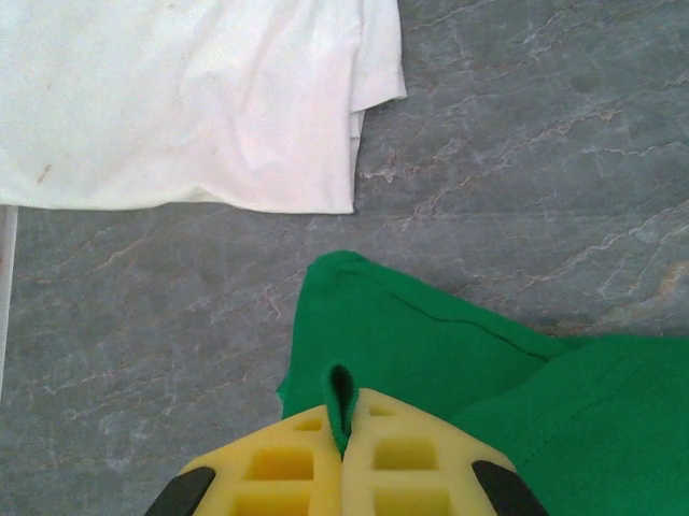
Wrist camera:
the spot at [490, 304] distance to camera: 24 cm
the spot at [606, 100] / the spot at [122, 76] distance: 32 cm
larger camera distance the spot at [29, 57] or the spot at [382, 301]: the spot at [29, 57]
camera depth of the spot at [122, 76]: 30 cm
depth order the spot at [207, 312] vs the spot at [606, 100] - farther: the spot at [207, 312]
